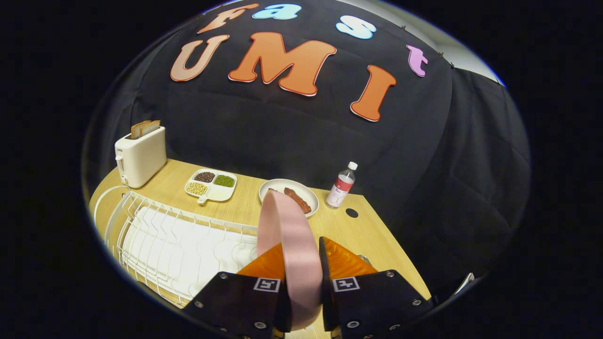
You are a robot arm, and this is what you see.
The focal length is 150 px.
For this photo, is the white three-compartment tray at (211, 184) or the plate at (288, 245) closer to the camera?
plate
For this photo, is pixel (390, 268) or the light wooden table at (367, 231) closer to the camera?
pixel (390, 268)
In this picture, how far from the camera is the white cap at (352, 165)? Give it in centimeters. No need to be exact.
47
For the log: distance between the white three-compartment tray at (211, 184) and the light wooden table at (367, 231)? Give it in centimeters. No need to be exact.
54
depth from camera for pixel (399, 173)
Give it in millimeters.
699
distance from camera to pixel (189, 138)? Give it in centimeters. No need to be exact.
52
